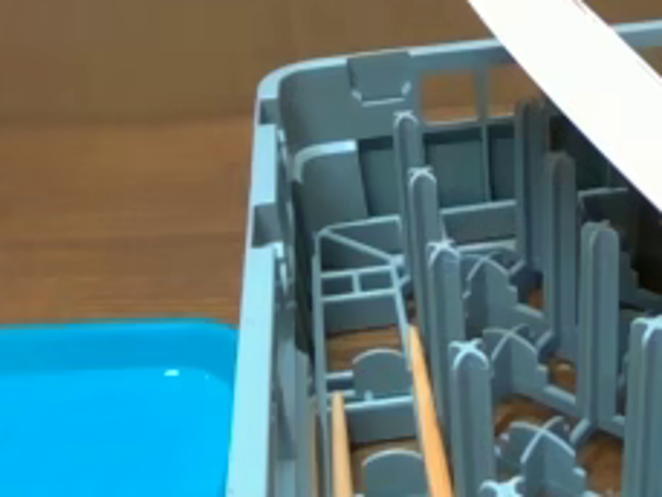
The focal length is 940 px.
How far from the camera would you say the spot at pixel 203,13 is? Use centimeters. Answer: Roughly 62.3 cm.
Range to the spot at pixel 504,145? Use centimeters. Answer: Roughly 45.6 cm.
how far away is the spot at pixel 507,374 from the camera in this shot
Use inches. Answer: Roughly 14.0 in.
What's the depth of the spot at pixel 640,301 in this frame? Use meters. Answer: Roughly 0.389 m.
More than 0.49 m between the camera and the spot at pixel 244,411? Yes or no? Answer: No.
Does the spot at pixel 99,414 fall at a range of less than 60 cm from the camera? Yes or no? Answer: Yes.
